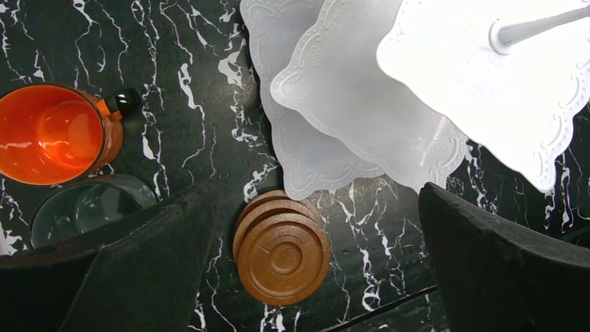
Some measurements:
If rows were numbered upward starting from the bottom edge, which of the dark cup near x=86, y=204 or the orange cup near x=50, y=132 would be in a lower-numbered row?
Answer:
The dark cup
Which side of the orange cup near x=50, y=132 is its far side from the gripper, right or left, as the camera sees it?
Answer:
Left
